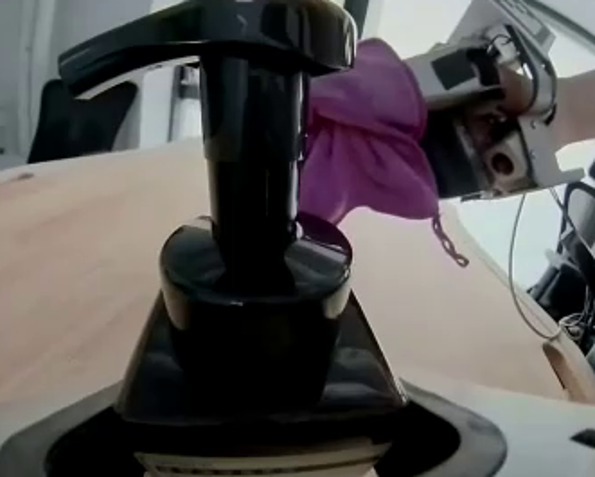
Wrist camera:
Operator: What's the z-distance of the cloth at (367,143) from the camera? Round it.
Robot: 15 cm.
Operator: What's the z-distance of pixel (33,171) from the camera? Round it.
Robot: 28 cm.
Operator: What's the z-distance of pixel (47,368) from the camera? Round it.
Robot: 9 cm.
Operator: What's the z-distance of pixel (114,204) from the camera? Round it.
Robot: 26 cm.
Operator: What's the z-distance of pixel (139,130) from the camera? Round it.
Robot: 115 cm.
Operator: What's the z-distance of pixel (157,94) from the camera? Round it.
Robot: 117 cm.
